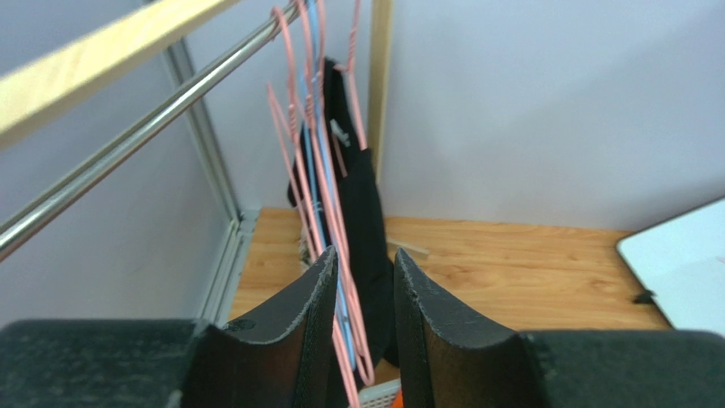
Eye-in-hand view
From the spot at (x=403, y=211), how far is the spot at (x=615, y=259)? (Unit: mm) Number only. 481
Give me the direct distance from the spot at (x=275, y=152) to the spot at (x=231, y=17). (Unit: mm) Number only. 263
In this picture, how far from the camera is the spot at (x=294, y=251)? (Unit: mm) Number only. 782
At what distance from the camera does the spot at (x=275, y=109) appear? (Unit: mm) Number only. 657
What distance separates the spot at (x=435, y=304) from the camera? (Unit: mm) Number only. 88
